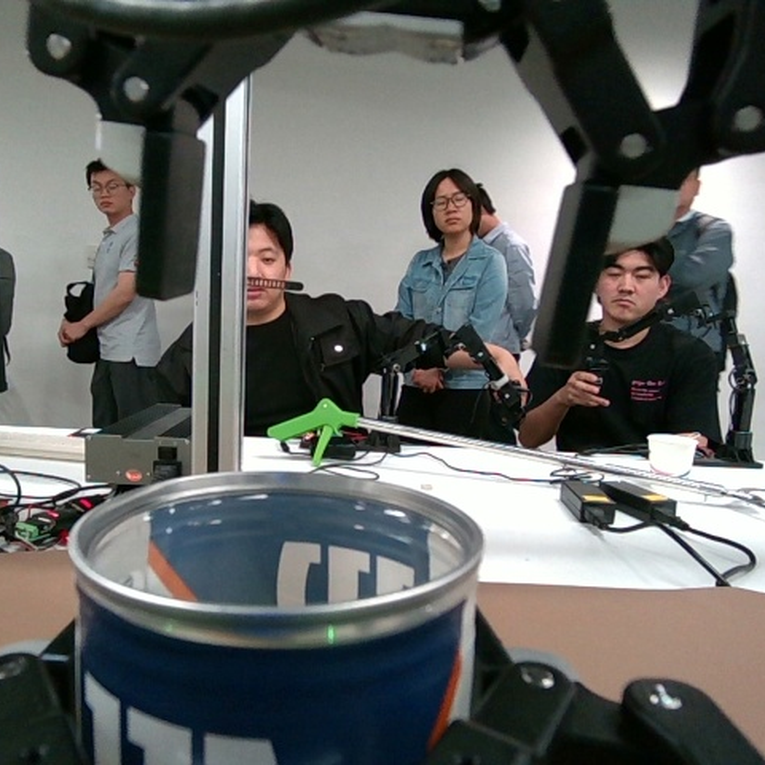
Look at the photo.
> in my own camera frame should I move up or down so I'm pointing straight at the vertical metal post at [219, 325]
Up.
> Left/right offset of the vertical metal post at [219, 325] with respect to the end effector? No need to be exact.
Left: 8 centimeters.
> End effector frame, image vertical: up or down toward the can?
Up.
> Advance the TCP 60 centimeters along its approach direction: would it remain short of the vertical metal post at [219, 325]?
No.
